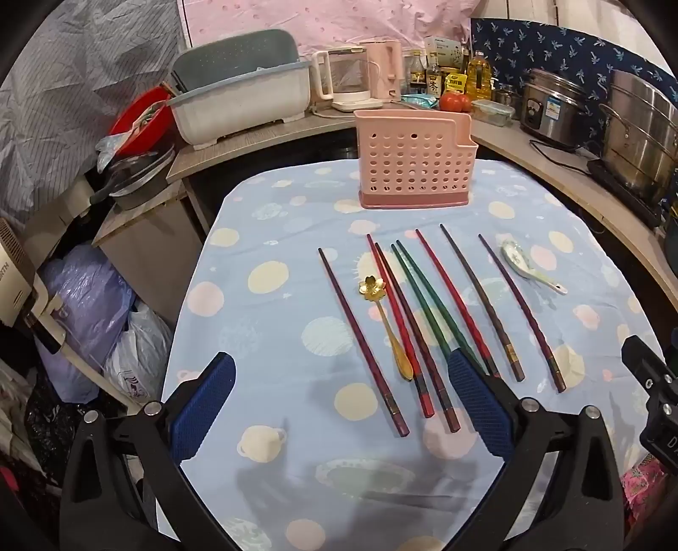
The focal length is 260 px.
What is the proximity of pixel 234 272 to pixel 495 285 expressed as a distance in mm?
323

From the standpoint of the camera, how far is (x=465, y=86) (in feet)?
2.512

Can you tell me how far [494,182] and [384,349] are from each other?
43.9 centimetres

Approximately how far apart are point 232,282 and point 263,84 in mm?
545

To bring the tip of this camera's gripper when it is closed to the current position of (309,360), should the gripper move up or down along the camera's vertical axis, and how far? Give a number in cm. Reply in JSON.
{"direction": "down", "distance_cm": 4.3}

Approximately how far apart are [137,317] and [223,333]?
0.751m

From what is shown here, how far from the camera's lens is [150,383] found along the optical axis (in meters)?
0.683

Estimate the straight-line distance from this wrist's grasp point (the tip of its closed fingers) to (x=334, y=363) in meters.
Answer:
0.106

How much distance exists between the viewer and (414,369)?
0.209m

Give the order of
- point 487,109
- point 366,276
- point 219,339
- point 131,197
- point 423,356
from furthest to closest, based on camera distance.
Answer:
point 487,109
point 131,197
point 366,276
point 219,339
point 423,356

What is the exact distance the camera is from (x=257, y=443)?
0.176 meters

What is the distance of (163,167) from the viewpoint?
1.912 ft

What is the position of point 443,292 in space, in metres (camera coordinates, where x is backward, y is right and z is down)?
(-0.270, 0.114, 0.019)

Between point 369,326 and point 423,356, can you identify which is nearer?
point 423,356

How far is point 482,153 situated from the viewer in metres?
0.587

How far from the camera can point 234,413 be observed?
19.4cm

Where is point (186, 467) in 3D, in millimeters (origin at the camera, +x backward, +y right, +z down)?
(-153, -135, 170)

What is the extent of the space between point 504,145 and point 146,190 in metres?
1.008

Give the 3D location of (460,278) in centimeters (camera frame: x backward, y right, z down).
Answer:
(-28.2, 14.1, 0.3)

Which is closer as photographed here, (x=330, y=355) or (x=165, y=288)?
(x=330, y=355)

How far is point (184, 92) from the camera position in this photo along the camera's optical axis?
0.446 m

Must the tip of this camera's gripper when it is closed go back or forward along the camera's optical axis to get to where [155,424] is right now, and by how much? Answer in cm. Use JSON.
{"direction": "back", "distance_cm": 7.5}

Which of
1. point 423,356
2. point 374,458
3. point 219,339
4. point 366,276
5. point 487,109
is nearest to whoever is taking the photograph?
point 374,458

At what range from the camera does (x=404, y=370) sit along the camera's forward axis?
0.211 meters

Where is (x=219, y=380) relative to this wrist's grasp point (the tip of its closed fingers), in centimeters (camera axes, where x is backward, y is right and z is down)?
(3.9, -4.8, 0.8)

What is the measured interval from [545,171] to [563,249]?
0.265 m

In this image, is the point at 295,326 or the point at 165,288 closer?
the point at 295,326
